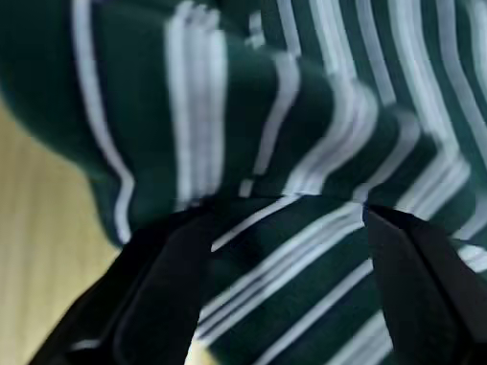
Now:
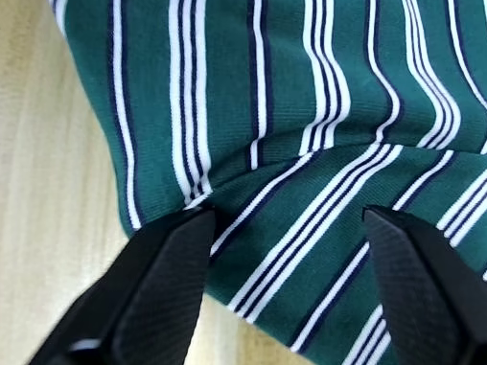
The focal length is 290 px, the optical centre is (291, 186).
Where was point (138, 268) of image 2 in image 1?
on the gripper
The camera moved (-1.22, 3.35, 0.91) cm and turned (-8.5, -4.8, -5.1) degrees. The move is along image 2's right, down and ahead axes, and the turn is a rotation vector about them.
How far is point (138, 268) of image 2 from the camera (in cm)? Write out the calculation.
In image 1: it moves with the camera, so can't triangulate
Estimated depth: about 6.2 cm
